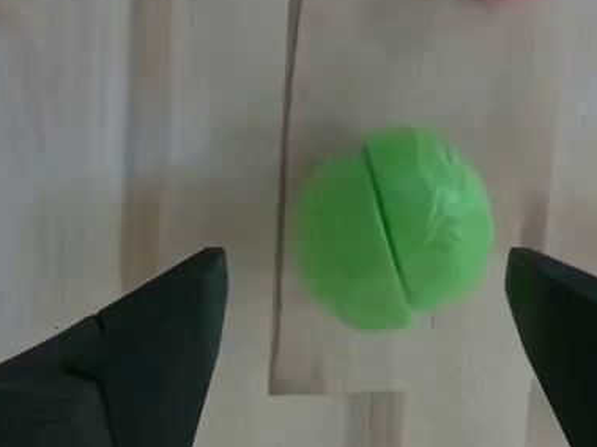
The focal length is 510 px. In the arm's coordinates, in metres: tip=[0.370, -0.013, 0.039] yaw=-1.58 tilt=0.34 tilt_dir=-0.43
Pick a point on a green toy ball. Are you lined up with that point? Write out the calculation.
Green toy ball: at (393, 236)
Going straight down, the gripper lands at: (374, 264)
Error right in the picture ≈ 0.004 m
Error up in the picture ≈ 0.006 m
Picture right, in the arm's axes = (cos(yaw), sin(yaw)) = (cos(-1.58), sin(-1.58)) = (-0.009, -1.000)
Picture up, in the arm's axes = (-sin(yaw), cos(yaw)) = (1.000, -0.009)
Move = error right × picture right + error up × picture up = 0.004 × (-0.009, -1.000) + 0.006 × (1.000, -0.009) = (0.006, -0.004) m
Target = tip + move = (0.370, -0.013) + (0.006, -0.004) = (0.376, -0.017) m
Distance to move = √(0.006² + (-0.004)²) = 0.007 m
Lined up (within 0.02 m)? 0.007 < 0.02, so yes
